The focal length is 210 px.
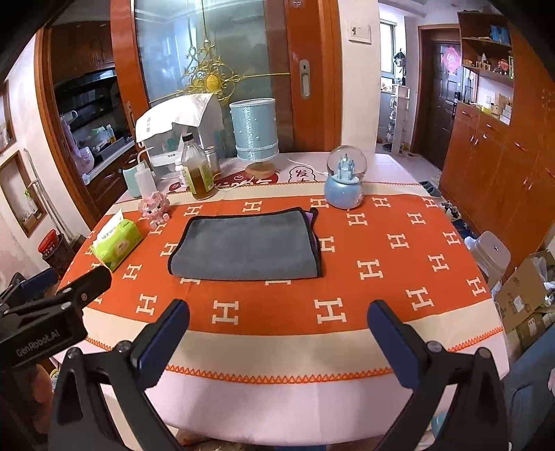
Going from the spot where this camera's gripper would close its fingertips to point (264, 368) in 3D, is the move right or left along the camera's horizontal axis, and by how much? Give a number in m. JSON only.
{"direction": "left", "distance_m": 0.021}

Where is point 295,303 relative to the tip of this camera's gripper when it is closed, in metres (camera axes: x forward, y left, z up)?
(0.214, -0.028, -0.072)

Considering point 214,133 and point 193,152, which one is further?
point 214,133

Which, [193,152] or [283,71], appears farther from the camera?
[283,71]

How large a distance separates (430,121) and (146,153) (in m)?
3.49

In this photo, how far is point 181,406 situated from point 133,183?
718 millimetres

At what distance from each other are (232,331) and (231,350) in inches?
1.28

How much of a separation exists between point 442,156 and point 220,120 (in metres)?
2.97

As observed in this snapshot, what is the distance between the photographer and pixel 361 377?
0.790 ft

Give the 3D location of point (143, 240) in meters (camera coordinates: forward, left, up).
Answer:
(0.492, 0.367, -0.004)

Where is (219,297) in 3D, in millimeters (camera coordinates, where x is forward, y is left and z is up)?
(361, 106, -105)

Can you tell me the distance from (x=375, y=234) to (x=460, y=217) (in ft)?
5.89

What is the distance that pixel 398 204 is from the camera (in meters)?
0.52

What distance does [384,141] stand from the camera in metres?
2.86

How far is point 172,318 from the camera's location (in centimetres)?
9.2

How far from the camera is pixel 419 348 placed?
0.215ft

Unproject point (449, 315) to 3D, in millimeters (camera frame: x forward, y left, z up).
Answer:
(277, -314, -141)

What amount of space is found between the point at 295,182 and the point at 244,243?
288mm

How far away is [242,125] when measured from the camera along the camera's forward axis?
1.774 ft

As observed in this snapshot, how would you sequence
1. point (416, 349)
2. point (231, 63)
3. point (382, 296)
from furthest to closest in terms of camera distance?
point (231, 63) > point (382, 296) > point (416, 349)

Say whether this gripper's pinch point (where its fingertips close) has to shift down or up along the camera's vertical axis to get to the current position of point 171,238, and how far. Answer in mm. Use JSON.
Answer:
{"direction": "up", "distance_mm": 38}

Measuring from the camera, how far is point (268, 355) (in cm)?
28.2

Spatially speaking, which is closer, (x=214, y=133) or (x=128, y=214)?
(x=128, y=214)

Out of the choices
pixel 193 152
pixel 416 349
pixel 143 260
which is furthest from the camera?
pixel 193 152

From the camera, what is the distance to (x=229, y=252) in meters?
0.42

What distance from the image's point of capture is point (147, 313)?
336 mm

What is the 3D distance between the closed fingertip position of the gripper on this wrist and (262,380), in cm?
20.9
